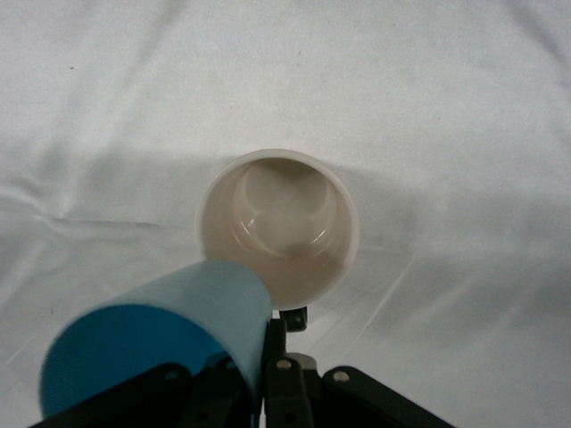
Seen from the camera, the point at [128, 229] lies further off than the point at [384, 392] by about 18.9cm.
Measured from the camera, the point at [253, 283] is 17.6cm away.
When the point at [27, 212] and the point at [304, 16] are compared by distance to the camera, the closer is the point at [304, 16].
The camera depth at the point at [480, 186] is 26.7cm.
The real-world distance between the point at [304, 16] and the point at [27, 212] is approximately 27.8cm.
The estimated depth of the point at [17, 188] from the camera is 28.9cm.
